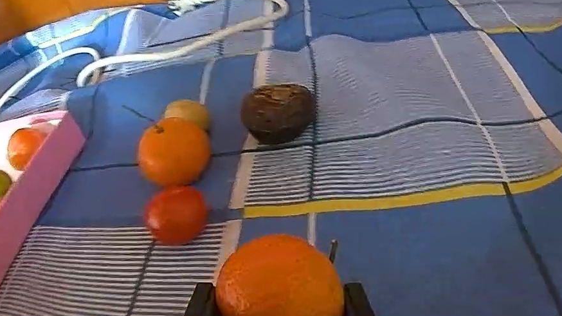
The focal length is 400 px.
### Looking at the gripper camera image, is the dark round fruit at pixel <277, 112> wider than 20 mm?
Yes.

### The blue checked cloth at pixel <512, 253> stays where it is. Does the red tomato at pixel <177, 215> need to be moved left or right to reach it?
Right.

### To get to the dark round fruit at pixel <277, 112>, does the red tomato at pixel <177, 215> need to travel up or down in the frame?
Up.

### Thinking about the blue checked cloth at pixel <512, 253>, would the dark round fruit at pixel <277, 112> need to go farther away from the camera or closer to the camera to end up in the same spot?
Closer.

